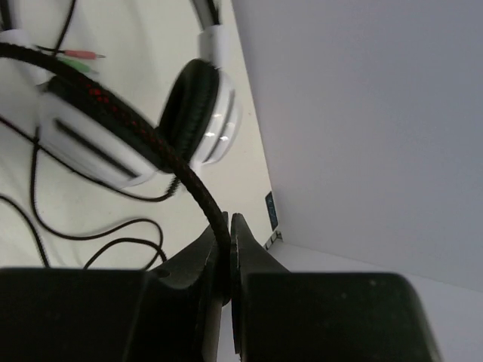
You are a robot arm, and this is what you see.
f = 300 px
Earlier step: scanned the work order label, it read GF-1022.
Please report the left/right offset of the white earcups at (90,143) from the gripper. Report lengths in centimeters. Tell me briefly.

Around 7.6 centimeters left.

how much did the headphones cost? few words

Can't tell from the photo

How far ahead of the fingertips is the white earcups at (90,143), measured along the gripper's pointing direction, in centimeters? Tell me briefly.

That'd be 3.7 centimeters.

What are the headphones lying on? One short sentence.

They're on a plain, light-coloured surface.

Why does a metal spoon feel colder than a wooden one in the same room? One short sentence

Metal conducts heat away from your hand faster than wood does.

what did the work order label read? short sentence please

The work order label read GF-1022.

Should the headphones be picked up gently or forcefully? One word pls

Gently

